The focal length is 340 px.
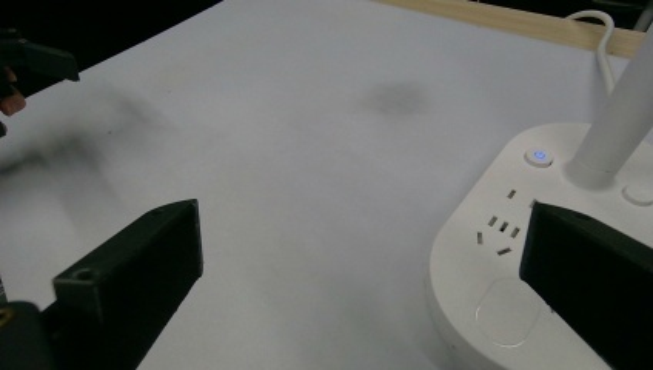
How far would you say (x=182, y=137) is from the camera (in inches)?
13.63

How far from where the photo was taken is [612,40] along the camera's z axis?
32.5cm

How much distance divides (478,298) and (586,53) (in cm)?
29.4

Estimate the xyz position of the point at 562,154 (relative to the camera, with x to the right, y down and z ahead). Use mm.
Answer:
(151, -19, 212)

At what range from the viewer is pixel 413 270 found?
0.212 metres

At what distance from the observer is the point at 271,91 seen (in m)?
0.372

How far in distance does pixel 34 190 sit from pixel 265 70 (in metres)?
0.272

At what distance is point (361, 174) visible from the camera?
271 millimetres

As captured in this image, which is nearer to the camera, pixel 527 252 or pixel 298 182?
pixel 527 252

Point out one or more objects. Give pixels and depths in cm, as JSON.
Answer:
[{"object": "lit blue button", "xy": [541, 154], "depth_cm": 21.1}]

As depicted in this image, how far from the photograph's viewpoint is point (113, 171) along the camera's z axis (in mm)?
331

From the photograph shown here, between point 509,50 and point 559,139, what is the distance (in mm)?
165

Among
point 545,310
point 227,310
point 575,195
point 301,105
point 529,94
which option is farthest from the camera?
point 301,105

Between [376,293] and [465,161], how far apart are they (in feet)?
0.419

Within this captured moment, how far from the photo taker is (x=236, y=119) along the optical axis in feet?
1.149

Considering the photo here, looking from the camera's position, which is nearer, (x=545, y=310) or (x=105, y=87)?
(x=545, y=310)

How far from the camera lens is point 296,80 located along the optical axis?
376mm

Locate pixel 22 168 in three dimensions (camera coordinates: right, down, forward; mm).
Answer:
(-329, -17, 360)
